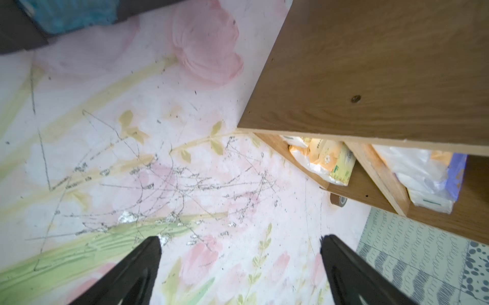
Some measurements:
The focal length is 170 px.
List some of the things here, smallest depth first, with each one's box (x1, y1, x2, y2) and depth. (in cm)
1. wooden shelf: [238, 0, 489, 156], 12.8 cm
2. white plastic package: [373, 145, 467, 214], 19.4 cm
3. white plastic package: [281, 135, 312, 148], 28.5 cm
4. yellow plastic package: [289, 139, 356, 186], 34.4 cm

